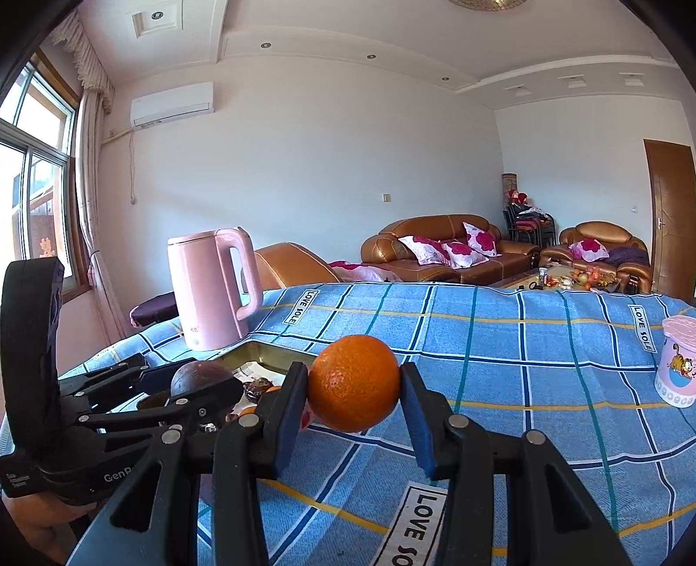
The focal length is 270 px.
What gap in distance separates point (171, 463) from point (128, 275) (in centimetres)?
254.1

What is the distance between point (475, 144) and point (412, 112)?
1.227 metres

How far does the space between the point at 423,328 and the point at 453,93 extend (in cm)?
415.6

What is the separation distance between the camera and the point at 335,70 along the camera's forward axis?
89.87 inches

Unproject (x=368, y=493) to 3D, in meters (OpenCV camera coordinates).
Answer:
(0.015, 0.157, 0.156)

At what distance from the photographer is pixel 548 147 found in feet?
9.273

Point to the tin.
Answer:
(269, 353)

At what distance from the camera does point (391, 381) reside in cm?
10.2

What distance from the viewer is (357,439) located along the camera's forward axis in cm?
21.7

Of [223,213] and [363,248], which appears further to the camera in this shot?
[363,248]

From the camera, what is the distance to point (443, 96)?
9.676 ft

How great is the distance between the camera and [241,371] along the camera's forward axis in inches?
13.55

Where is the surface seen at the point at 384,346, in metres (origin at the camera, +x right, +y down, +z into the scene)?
(0.016, 0.027, 0.113)

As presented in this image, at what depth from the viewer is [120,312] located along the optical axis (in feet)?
5.112

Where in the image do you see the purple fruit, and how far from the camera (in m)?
[204, 377], 0.147 m

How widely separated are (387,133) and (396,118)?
0.277m

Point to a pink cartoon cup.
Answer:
(678,361)

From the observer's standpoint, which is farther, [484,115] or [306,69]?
[484,115]

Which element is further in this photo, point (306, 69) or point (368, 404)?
point (306, 69)

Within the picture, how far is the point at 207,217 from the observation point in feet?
6.733
